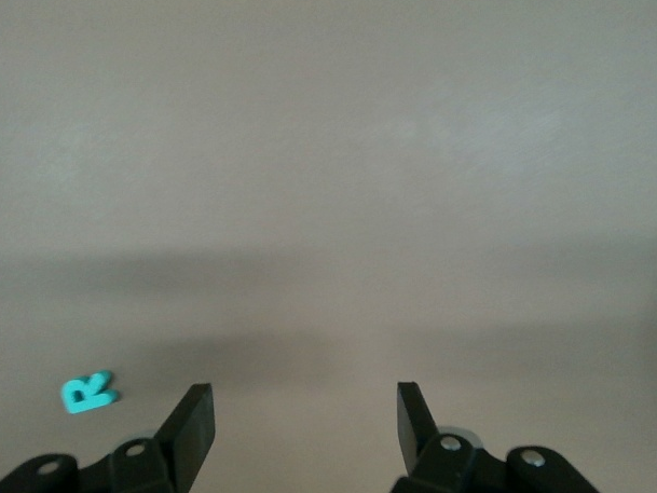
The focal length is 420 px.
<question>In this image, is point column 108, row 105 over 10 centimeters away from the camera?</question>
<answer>yep</answer>
